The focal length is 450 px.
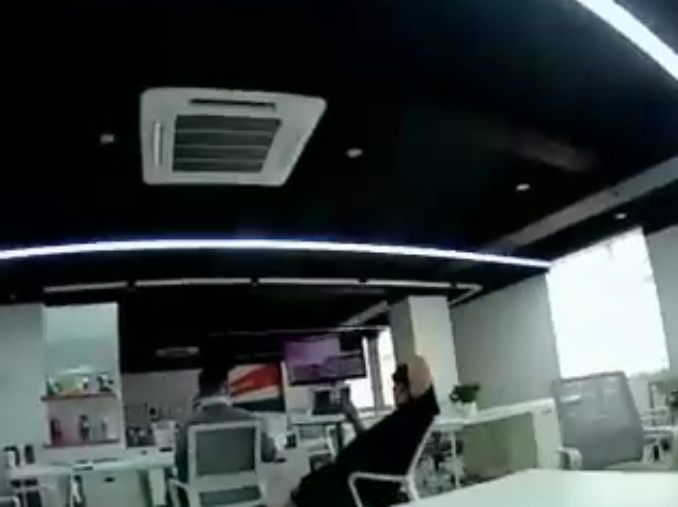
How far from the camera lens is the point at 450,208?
3.753m

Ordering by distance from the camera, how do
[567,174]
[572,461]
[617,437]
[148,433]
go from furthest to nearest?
1. [148,433]
2. [567,174]
3. [617,437]
4. [572,461]

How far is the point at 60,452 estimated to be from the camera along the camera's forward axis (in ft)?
9.408

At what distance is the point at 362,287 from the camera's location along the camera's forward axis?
5212 mm

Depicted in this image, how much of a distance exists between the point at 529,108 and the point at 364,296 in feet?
10.993

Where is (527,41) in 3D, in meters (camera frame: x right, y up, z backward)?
(0.886, 1.132, -1.986)

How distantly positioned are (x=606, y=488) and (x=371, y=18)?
1960mm

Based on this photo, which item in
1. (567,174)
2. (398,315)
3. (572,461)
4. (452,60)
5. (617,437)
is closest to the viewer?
(572,461)

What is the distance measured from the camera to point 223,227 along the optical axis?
141.12 inches

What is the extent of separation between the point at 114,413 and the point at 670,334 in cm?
532.1

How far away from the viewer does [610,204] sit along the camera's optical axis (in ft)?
11.498

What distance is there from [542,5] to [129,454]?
4.119 metres

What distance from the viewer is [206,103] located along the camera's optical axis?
2.065m

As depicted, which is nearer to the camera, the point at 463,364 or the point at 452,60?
the point at 452,60

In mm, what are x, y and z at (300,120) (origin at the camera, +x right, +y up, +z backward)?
(-213, 703, -2306)

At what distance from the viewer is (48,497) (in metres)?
2.564

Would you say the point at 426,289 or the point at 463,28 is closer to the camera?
the point at 463,28

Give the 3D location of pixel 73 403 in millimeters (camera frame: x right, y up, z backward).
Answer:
(-2219, -1065, -3096)

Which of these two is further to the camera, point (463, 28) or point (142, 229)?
point (142, 229)

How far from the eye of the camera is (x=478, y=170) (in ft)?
10.458

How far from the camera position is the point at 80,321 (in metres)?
3.490

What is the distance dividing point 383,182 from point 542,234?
1.853 metres

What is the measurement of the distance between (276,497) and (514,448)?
2.586m
